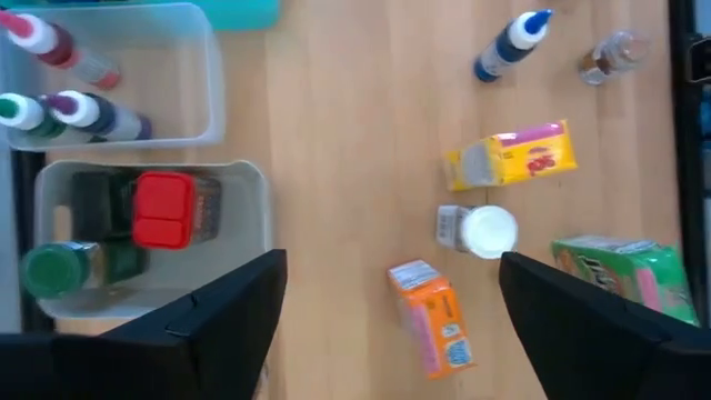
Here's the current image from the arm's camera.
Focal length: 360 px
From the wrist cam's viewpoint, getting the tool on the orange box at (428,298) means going down.
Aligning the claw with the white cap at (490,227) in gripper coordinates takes 0.10 m right and 0.06 m down.
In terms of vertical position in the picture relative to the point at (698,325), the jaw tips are further up.
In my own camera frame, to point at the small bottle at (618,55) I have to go up.
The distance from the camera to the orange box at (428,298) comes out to 0.28 m.
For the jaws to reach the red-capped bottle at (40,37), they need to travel 0.27 m left, 0.08 m up and 0.22 m forward.
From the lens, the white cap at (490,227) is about 0.30 m away.
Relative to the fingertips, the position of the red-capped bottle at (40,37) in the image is higher.
